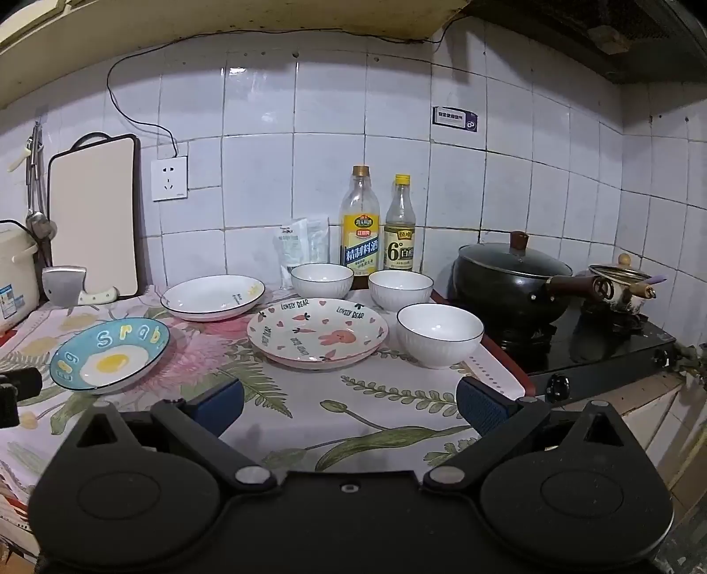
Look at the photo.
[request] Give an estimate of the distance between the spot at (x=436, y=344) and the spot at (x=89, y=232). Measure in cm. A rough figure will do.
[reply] The distance is about 76 centimeters.
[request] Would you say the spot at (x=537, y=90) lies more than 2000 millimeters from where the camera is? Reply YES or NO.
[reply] NO
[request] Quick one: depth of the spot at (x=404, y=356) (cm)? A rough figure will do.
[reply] The depth is 46 centimeters.
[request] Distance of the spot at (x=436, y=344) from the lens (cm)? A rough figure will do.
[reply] The spot at (x=436, y=344) sits about 39 centimeters away.
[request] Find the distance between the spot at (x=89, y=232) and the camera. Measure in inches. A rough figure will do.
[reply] 23 inches.
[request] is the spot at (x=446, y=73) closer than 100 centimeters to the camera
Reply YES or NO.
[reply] YES
